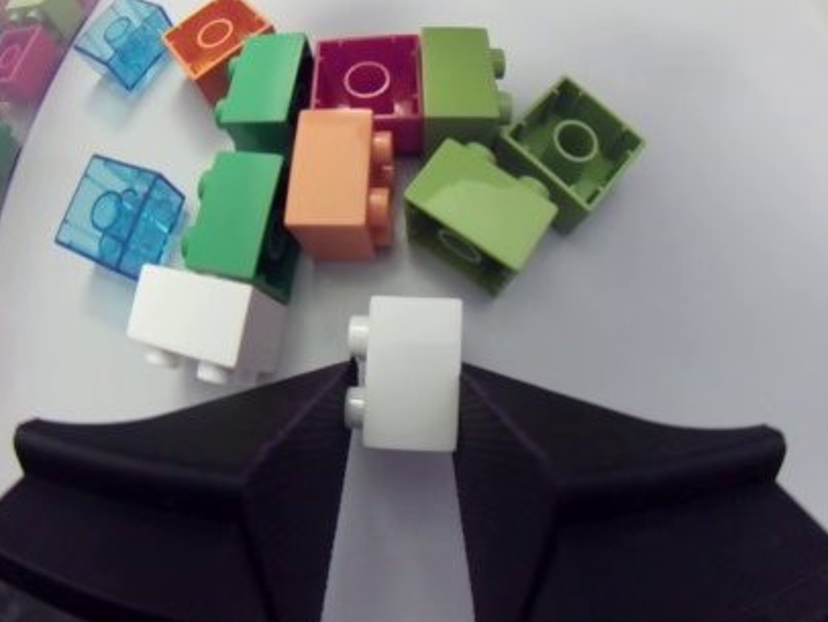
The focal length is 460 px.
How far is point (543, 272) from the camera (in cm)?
13.0
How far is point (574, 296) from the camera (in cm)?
12.7
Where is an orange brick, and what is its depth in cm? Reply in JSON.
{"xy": [337, 182], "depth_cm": 10.7}
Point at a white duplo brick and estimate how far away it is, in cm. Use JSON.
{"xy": [417, 349], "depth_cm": 9.2}
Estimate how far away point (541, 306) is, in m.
0.127
